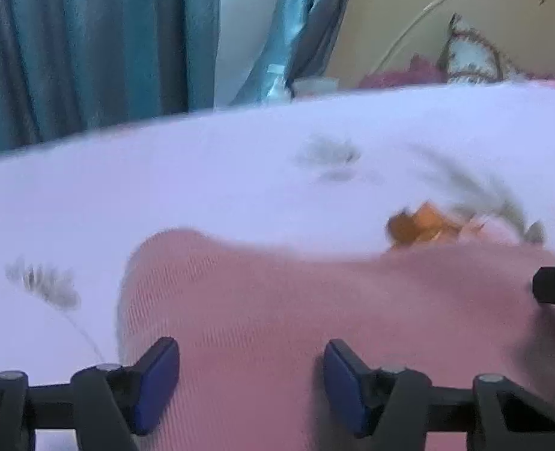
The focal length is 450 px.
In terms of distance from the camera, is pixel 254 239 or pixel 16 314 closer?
pixel 16 314

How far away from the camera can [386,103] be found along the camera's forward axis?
0.447 metres

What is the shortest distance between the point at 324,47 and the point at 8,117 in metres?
0.876

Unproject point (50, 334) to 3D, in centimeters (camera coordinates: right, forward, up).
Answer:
(-12.1, 21.1, -5.7)

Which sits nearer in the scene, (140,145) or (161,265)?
(161,265)

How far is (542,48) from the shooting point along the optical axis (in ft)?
4.716

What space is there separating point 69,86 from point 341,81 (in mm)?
783

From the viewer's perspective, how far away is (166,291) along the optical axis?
18.7 centimetres

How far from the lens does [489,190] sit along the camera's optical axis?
1.117 ft

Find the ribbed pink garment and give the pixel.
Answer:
(325, 319)

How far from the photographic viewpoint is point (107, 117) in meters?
1.134

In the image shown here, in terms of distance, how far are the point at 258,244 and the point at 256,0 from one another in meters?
1.091

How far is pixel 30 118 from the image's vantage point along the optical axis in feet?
3.484

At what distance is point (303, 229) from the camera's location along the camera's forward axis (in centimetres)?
28.8

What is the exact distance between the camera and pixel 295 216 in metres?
0.298

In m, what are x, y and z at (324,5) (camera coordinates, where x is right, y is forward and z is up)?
(0.131, 1.096, 0.592)

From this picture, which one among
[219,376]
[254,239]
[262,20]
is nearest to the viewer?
[219,376]

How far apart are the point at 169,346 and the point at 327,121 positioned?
30.7cm
